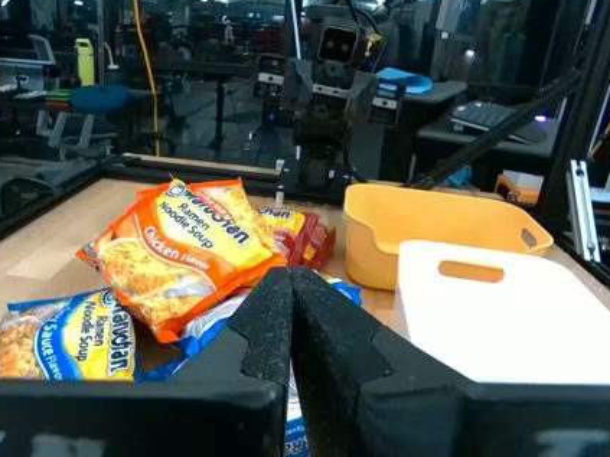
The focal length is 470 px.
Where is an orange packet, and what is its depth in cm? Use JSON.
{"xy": [188, 242], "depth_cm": 36.8}
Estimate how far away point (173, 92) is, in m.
3.498
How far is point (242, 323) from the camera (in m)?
0.075
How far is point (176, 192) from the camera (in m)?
0.402
